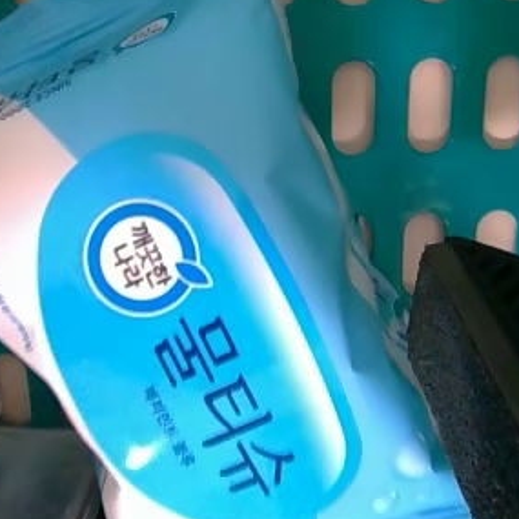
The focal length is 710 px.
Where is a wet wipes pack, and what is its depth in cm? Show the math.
Pixel: (110, 172)
Opposite edges: (37, 371), (347, 205)
Size in pixels = sqrt((347 - 37)^2 + (371 - 205)^2) = 352 px
Physical size: about 6.5 cm
Depth = focal length * physical size / size in pixels = 710 * 6.5 / 352 = 13.1 cm
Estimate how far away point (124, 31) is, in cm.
13.0
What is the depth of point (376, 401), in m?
0.13
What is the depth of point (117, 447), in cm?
12.8
